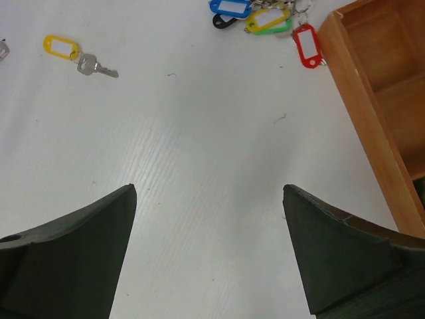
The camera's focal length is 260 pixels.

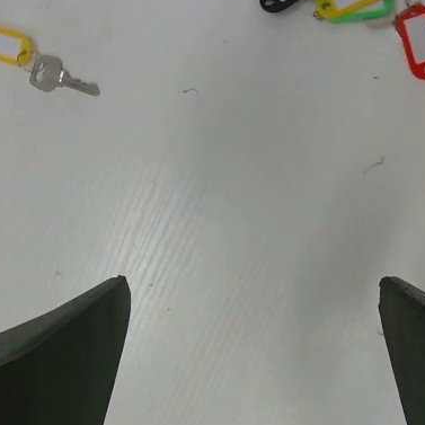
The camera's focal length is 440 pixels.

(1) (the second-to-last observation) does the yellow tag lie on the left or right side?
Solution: Left.
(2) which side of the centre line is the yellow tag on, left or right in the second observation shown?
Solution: Left.
